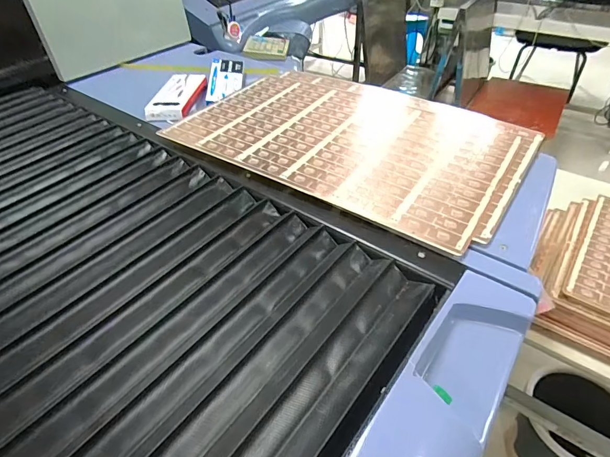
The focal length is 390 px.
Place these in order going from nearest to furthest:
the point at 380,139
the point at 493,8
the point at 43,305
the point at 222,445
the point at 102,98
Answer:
the point at 222,445
the point at 43,305
the point at 380,139
the point at 102,98
the point at 493,8

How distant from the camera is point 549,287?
0.62m

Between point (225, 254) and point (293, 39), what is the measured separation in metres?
1.32

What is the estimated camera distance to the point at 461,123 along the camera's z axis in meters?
0.64

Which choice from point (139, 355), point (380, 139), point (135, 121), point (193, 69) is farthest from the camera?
point (193, 69)

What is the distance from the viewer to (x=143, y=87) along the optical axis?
0.95m

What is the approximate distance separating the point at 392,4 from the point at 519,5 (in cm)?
67.7

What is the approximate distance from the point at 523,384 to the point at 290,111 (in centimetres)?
90.3

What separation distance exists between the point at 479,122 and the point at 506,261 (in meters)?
0.30

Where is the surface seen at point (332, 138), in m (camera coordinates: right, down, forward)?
(0.044, -0.143, 0.621)

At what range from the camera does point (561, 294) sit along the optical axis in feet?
1.95

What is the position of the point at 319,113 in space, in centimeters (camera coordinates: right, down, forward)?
(2.5, -20.2, 68.6)

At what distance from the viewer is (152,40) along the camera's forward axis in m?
0.98

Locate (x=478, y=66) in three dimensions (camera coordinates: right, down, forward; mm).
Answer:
(990, -925, 2240)

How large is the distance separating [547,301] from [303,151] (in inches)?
16.77

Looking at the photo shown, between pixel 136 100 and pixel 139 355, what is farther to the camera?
pixel 136 100

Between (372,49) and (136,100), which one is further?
(372,49)

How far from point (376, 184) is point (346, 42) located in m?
2.42

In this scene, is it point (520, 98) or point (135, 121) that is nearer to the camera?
point (135, 121)

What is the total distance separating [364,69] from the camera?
2.14 m

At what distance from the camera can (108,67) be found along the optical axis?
0.93 metres

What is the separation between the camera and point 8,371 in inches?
14.75

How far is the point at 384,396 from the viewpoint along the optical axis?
33.7 centimetres
